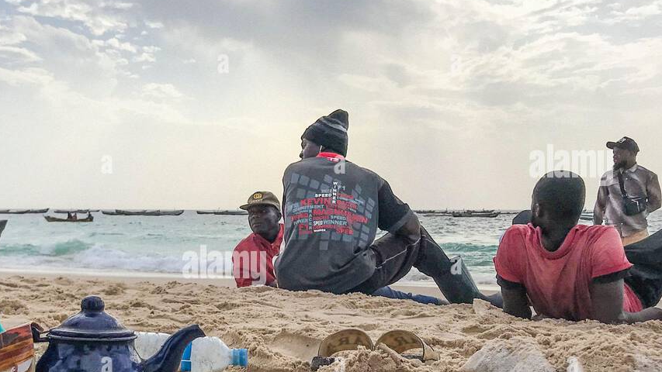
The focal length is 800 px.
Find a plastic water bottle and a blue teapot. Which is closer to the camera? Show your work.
Plastic water bottle: at (194, 353), depth ~ 151.7 cm
Blue teapot: at (105, 359), depth ~ 82.6 cm
Compare the depths: 82.6 < 151.7
Closer: blue teapot
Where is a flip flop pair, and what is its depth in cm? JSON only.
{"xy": [365, 342], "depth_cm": 153.5}
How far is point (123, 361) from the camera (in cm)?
83.1
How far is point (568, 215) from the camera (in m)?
1.66
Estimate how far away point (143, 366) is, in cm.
83.9
